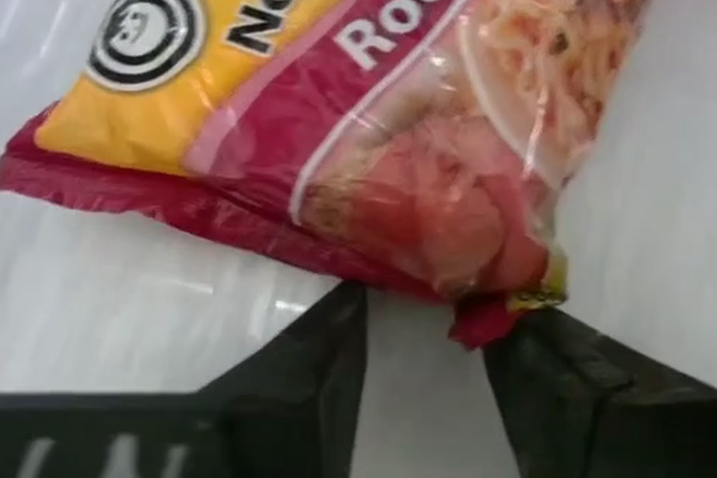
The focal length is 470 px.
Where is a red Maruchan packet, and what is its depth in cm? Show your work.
Pixel: (333, 105)
Edges: (112, 6), (586, 153)
Size in pixels = √((586 - 112)² + (153 - 6)²) = 496 px
True size ≈ 8.2 cm
Distance from the camera = focal length × true size / size in pixels = 470 × 8.2 / 496 = 7.8 cm
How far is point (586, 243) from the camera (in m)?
0.108
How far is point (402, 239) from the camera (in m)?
0.073
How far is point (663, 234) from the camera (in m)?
0.108
